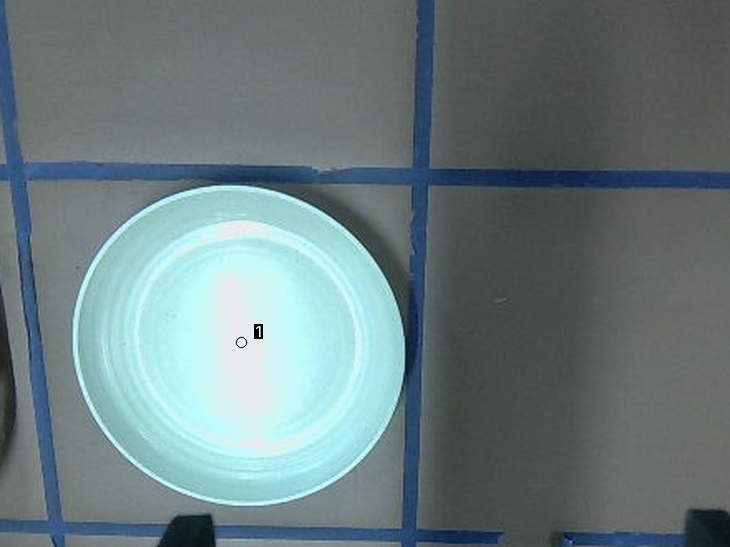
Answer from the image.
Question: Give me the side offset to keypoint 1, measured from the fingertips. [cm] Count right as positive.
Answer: -11.1

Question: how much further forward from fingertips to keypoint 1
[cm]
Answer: 31.6

